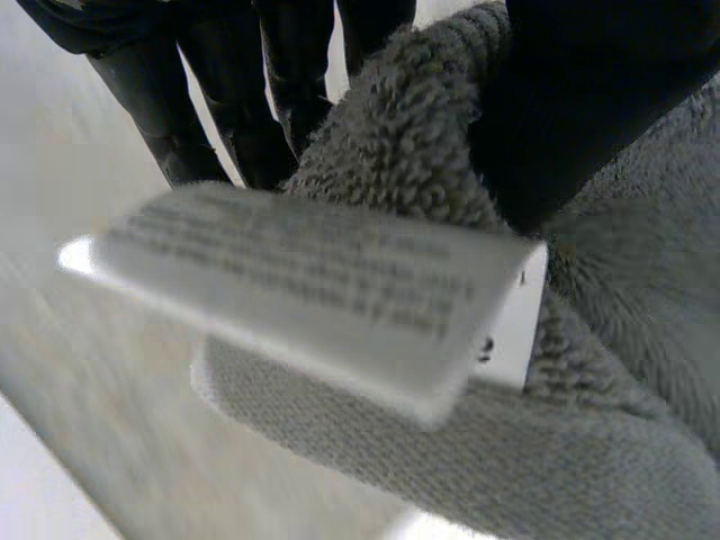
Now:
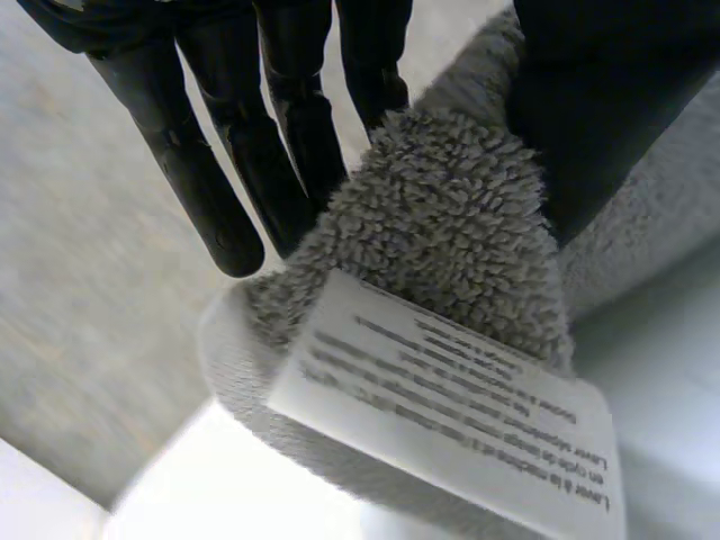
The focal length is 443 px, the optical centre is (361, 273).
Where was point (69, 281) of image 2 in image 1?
[241, 443]
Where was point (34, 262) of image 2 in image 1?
[216, 424]
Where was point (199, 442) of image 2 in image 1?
out of view
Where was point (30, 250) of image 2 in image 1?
[215, 413]
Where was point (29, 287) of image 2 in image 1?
[209, 446]
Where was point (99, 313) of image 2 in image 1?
[261, 473]
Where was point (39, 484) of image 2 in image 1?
out of view
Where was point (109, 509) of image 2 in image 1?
out of view
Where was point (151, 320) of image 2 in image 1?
[304, 482]
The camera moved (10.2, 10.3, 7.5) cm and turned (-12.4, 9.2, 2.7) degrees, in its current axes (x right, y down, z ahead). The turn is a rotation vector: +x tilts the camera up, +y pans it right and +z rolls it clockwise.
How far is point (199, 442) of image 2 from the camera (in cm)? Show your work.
Match in image 1: out of view, so can't triangulate
Estimated depth ≈ 50.3 cm
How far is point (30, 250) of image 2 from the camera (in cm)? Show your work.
Match in image 1: (215, 413)
Lens distortion: small
Corrected for the turn = (215, 413) rotated by (12.4, -9.2, -2.7) degrees = (145, 327)
Disparity in x = 145 - 30 = 115 px
Pixels from centre = 145 - 361 = -216 px
Depth = (focal length · move right - pixels from centre · move ahead) / disparity = (443 · 10.2 - (-216) · 7.5) / 115 = (4518.6 - (-1620)) / 115 = 6138.6 / 115 = 53.4 cm
